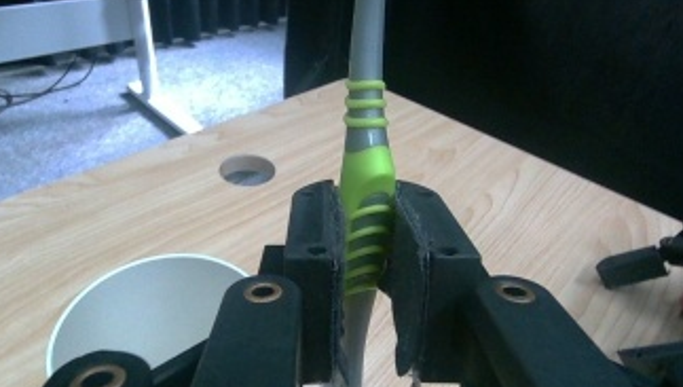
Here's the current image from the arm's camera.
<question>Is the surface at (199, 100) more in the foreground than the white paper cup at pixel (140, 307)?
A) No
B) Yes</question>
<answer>A</answer>
